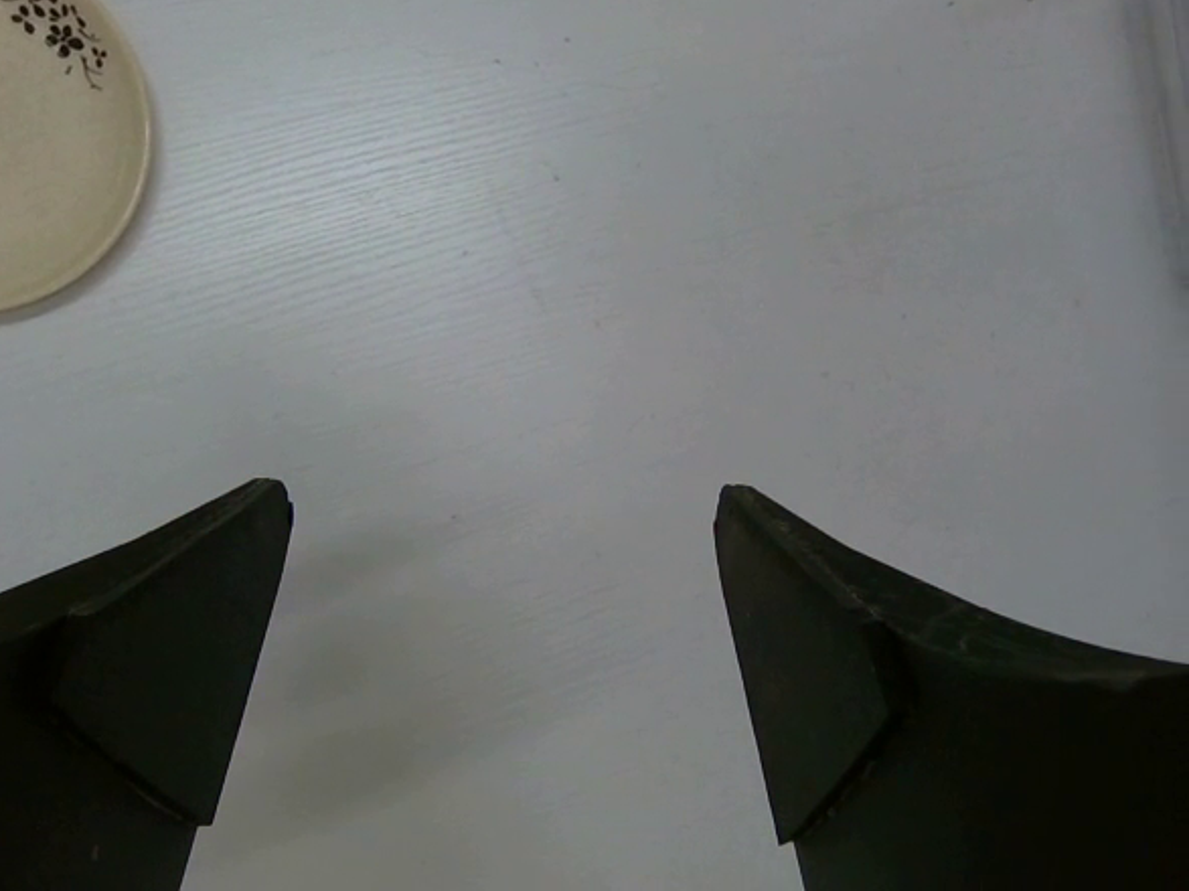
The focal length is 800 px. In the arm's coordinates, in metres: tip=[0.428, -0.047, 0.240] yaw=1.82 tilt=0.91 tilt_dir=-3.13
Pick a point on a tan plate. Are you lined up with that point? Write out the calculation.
Tan plate: pixel (21, 102)
Going straight down, the gripper lands at: (375, 442)
Error right in the image ≈ -0.143 m
Error up in the image ≈ 0.140 m
Image right, in the arm's axes = (cos(yaw), sin(yaw)) = (cos(1.82), sin(1.82)) = (-0.247, 0.969)
Image up, in the arm's axes = (-sin(yaw), cos(yaw)) = (-0.969, -0.247)
Move = error right × image right + error up × image up = -0.143 × (-0.247, 0.969) + 0.140 × (-0.969, -0.247) = (-0.100, -0.173) m
Target = tip + move = (0.428, -0.047) + (-0.100, -0.173) = (0.328, -0.220) m
Distance to move = √((-0.100)² + (-0.173)²) = 0.200 m
Lined up (within 0.02 m)? 0.200 ≥ 0.02, so no
